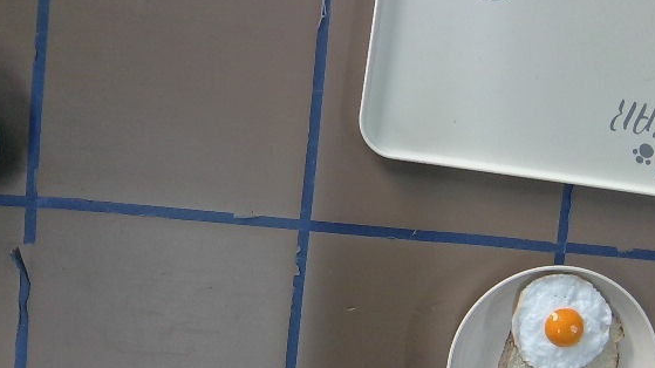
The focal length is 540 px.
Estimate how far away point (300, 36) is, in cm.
48.1
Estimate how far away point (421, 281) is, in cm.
50.3
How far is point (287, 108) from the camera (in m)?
0.485
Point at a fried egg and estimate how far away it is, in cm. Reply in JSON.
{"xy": [563, 315], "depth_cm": 48.0}
